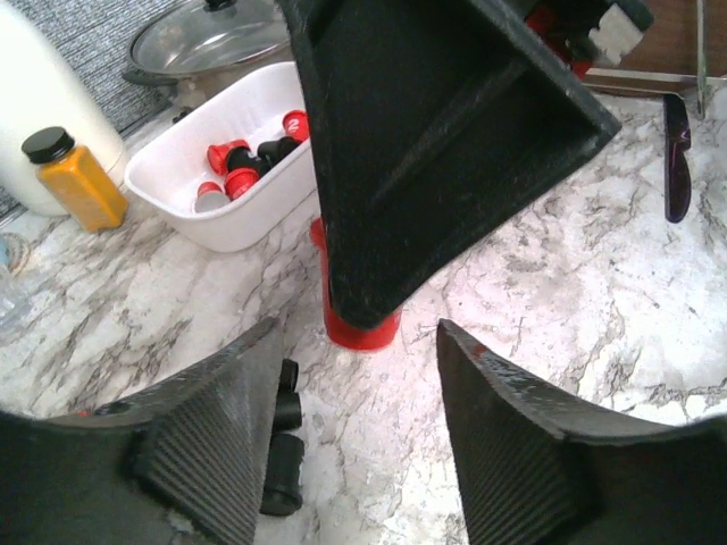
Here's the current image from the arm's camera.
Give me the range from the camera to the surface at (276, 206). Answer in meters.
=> 0.422 m
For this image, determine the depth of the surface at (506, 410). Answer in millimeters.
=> 76 mm
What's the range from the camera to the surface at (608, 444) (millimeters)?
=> 43 mm
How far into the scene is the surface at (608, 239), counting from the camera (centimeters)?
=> 37.0 cm
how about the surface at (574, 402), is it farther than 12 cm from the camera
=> no
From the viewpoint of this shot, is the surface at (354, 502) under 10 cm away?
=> no
